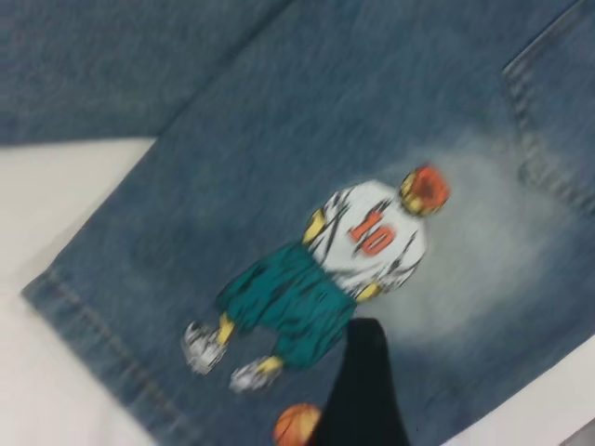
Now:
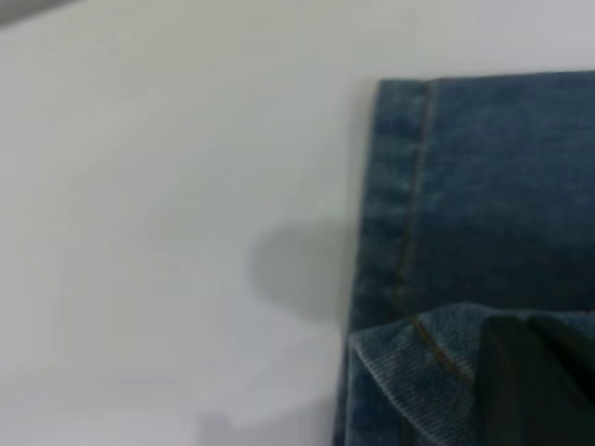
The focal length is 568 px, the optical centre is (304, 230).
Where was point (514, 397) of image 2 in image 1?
on the gripper
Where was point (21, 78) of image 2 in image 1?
out of view
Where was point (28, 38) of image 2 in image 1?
out of view
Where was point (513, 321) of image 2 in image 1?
on the gripper
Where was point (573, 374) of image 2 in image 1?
on the gripper
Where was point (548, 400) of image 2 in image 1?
on the gripper
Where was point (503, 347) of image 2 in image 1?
on the gripper
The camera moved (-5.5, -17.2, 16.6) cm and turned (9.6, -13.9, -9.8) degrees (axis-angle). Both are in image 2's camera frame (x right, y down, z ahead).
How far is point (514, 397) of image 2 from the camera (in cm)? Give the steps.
Match in image 1: it moves with the camera, so can't triangulate
Estimated depth: about 9.4 cm
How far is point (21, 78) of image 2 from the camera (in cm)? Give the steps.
Match in image 1: out of view, so can't triangulate
Estimated depth: about 34.2 cm
